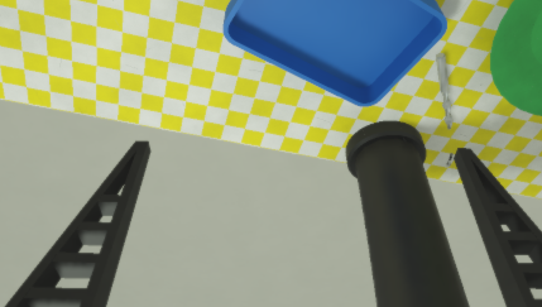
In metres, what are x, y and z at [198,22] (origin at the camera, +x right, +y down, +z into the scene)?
(-0.066, -0.122, 0.412)

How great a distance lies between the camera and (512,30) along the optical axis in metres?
0.401

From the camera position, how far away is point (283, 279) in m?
2.406

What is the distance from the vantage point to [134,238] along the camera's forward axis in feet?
6.994

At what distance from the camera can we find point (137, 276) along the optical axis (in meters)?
2.378

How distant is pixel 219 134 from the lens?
51.7 cm

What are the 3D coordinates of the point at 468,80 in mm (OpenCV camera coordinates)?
(203, -76, 460)

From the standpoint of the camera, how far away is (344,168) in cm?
178.5

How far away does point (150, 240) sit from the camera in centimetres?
214.7

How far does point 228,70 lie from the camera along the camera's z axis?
45.1 cm

